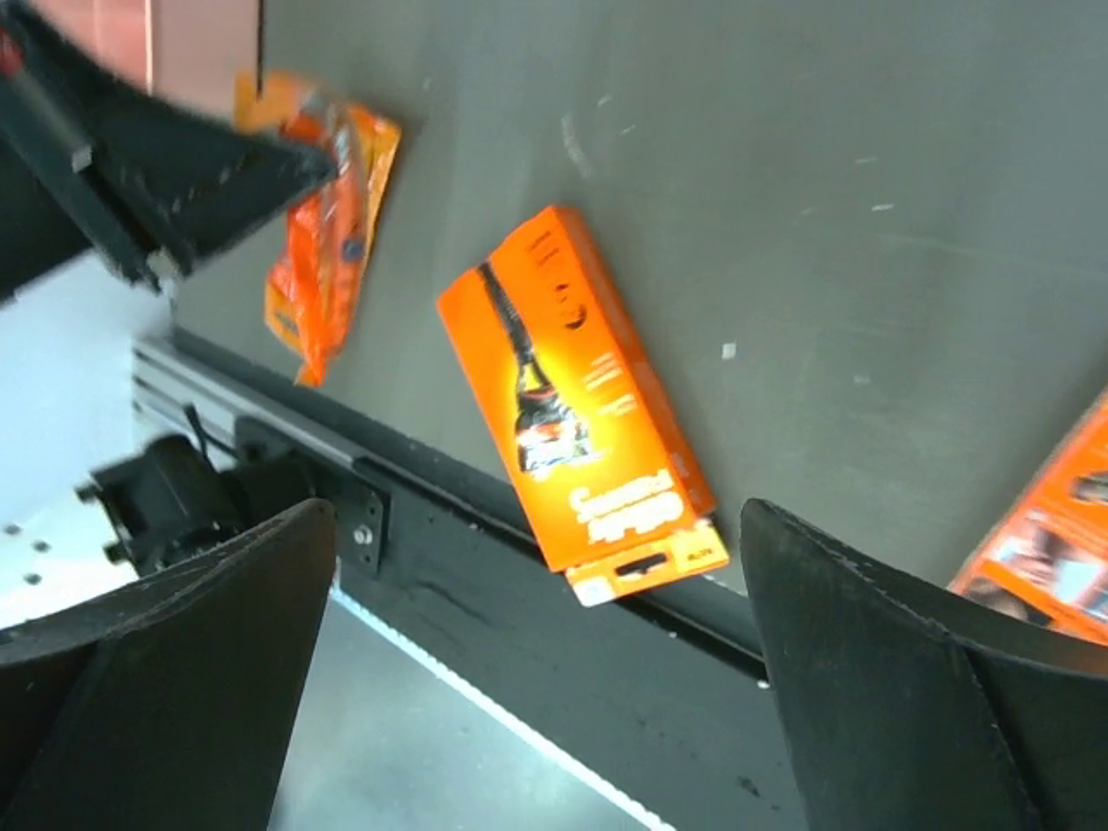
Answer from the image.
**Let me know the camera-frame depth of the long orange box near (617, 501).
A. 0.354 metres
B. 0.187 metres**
A.

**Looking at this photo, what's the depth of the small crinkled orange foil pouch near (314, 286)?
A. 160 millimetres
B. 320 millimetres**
B.

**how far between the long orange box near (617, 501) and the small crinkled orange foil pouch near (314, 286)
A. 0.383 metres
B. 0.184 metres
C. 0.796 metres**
B.

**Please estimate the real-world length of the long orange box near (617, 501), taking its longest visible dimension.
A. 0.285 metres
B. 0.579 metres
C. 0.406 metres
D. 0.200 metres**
D.

